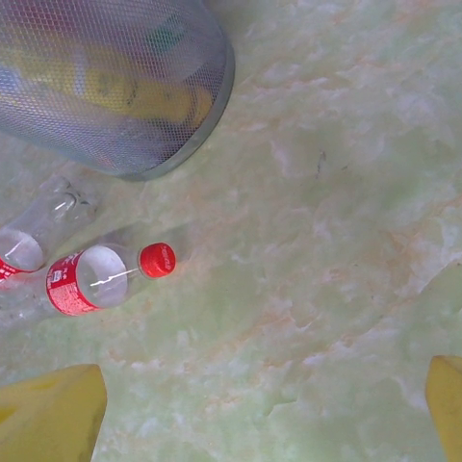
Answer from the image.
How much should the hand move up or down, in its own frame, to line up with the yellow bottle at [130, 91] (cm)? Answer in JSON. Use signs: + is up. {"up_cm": 4.8}
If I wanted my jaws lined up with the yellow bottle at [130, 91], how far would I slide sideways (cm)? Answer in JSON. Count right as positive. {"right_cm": -10.7}
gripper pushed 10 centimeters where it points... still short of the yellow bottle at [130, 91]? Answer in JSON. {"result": true}
